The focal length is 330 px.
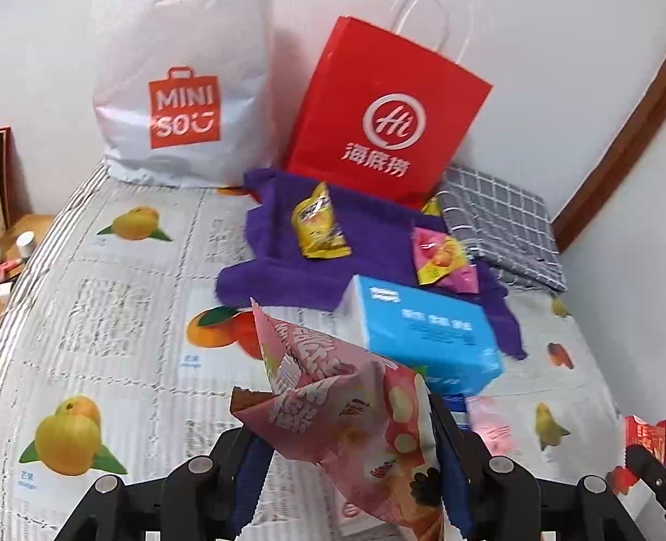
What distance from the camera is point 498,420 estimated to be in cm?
27.6

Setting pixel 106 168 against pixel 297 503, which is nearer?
pixel 297 503

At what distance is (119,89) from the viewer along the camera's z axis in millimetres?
294

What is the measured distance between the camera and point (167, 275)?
295 millimetres

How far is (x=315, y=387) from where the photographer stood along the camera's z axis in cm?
8.3

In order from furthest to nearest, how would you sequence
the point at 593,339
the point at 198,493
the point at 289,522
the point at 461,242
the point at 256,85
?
the point at 593,339 → the point at 461,242 → the point at 256,85 → the point at 289,522 → the point at 198,493

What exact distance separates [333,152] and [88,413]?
0.413 meters

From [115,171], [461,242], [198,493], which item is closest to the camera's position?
[198,493]

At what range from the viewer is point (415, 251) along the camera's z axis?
1.397 feet

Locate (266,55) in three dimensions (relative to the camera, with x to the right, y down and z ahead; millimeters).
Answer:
(-76, -246, 315)

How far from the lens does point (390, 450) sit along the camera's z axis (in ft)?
0.271

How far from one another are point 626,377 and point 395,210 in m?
0.636

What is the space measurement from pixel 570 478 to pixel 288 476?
341mm

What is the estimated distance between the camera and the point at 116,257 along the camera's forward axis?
0.934 feet

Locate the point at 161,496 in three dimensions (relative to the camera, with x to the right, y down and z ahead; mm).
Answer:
(-41, 50, 56)

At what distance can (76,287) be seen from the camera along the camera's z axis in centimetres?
24.4

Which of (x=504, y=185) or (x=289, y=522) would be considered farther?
(x=504, y=185)

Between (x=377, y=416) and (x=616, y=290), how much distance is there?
80.4 cm

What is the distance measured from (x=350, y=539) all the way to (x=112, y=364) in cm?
22.2

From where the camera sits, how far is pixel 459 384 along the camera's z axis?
0.944ft

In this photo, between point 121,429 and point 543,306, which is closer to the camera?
point 121,429

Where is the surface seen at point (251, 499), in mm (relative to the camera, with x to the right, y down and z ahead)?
(-23, 60, 72)

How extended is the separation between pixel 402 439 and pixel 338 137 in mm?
414
